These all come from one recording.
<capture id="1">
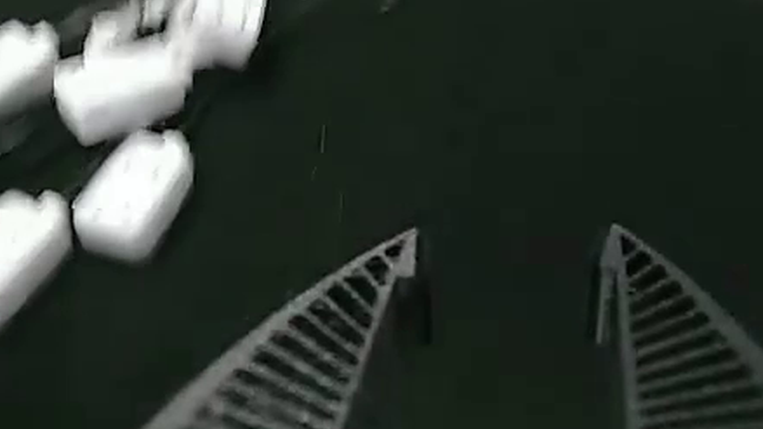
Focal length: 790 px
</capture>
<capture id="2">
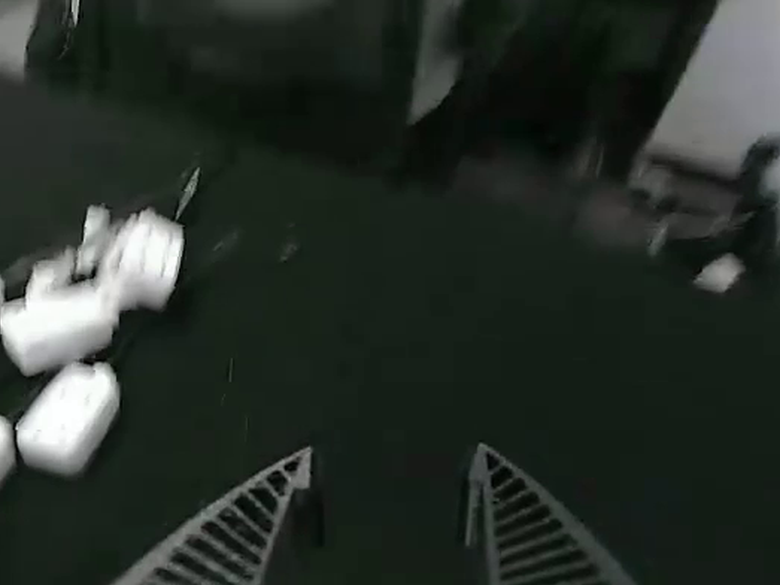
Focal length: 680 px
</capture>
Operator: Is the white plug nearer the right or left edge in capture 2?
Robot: Left.
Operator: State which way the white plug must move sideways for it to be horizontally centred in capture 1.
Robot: Right.
